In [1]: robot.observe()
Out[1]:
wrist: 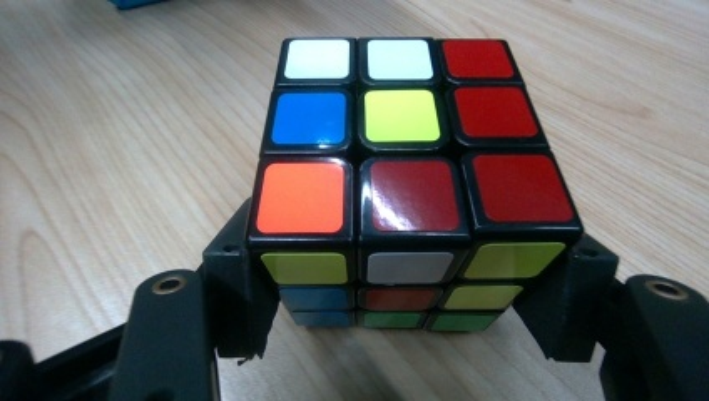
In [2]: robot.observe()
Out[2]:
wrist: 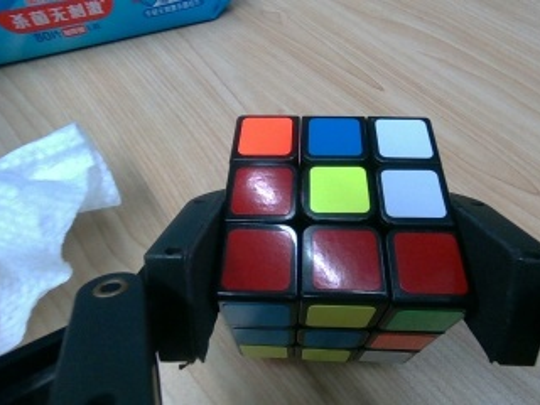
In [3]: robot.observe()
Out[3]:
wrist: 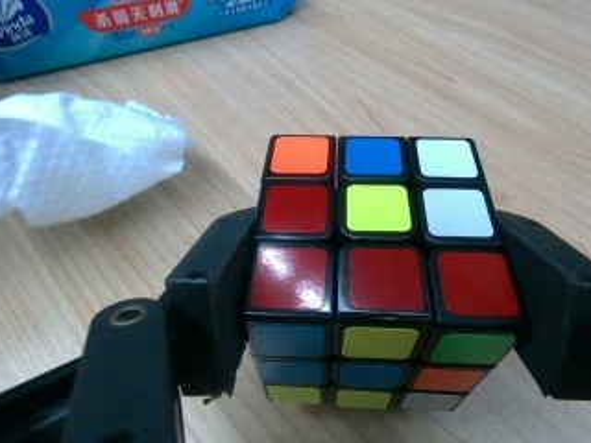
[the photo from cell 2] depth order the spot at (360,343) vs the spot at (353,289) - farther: the spot at (360,343)
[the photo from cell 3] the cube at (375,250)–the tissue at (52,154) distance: 11.6 cm
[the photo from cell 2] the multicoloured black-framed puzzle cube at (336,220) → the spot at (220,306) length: 3.0 cm
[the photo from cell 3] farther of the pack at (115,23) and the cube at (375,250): the pack
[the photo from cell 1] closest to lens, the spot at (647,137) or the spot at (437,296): the spot at (437,296)
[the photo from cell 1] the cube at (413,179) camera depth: 6.0 cm
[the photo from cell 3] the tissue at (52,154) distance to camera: 13.7 cm
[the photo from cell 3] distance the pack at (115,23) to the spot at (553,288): 26.0 cm
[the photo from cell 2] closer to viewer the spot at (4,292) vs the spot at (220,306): the spot at (220,306)
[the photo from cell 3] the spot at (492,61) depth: 24.7 cm
